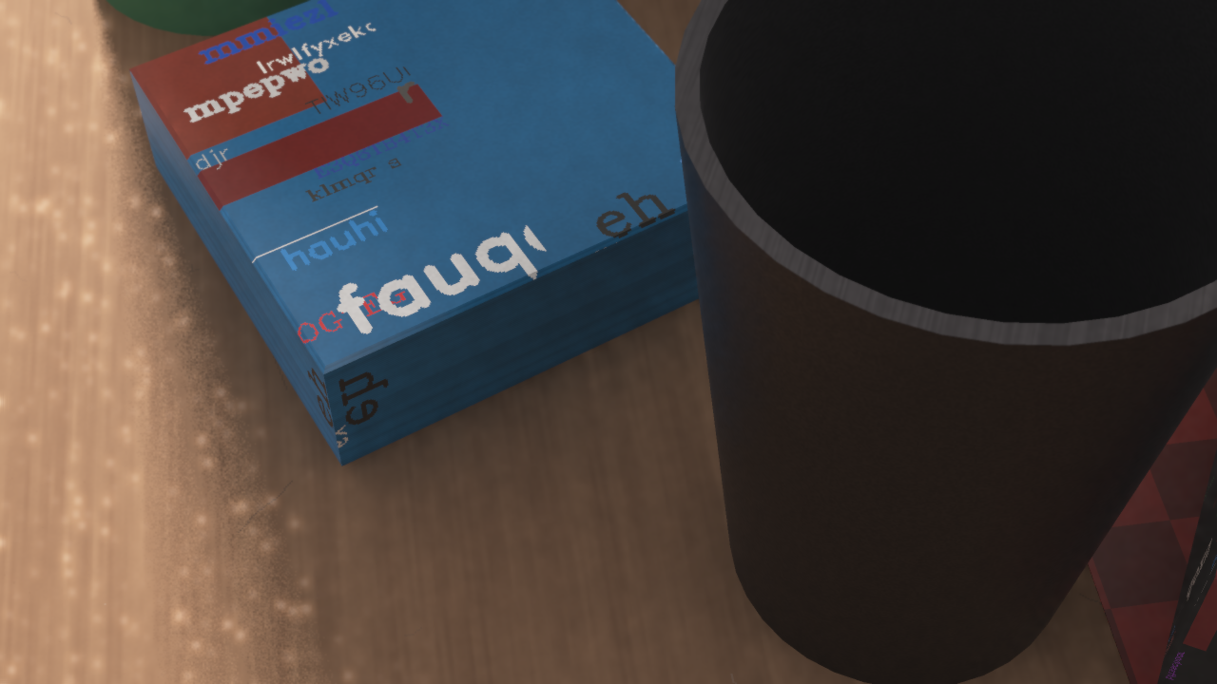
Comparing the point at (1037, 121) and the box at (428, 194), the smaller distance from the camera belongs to the point at (1037, 121).
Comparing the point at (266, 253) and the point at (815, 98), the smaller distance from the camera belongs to the point at (815, 98).
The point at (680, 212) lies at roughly 31 centimetres from the camera.
